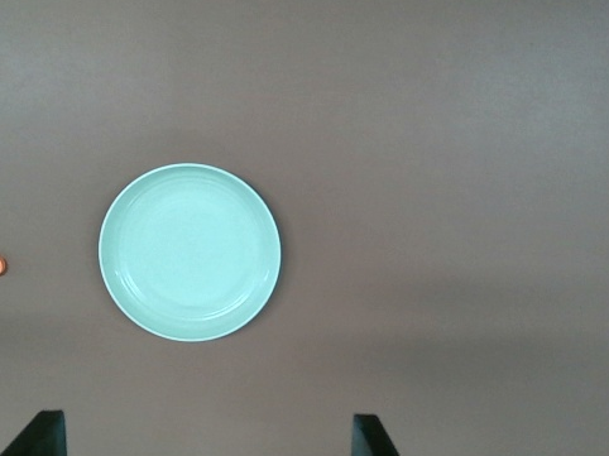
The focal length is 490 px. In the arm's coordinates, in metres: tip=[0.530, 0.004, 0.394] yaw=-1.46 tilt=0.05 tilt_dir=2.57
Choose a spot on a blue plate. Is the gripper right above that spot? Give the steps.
Blue plate: at (190, 252)
Going straight down, the gripper lands at: (243, 246)
Gap right in the picture ≈ -0.061 m
Gap up in the picture ≈ -0.006 m
Picture right, in the arm's axes = (cos(yaw), sin(yaw)) = (cos(-1.46), sin(-1.46)) = (0.111, -0.994)
Picture up, in the arm's axes = (-sin(yaw), cos(yaw)) = (0.994, 0.111)
Move = gap right · picture right + gap up · picture up = -0.061 · (0.111, -0.994) + (-0.006) · (0.994, 0.111) = (-0.013, 0.060) m
Target = tip + move = (0.530, 0.004) + (-0.013, 0.060) = (0.517, 0.064) m
Distance to move = √((-0.013)² + 0.060²) = 0.061 m
Lined up (within 0.02 m)? 0.061 ≥ 0.02, so no
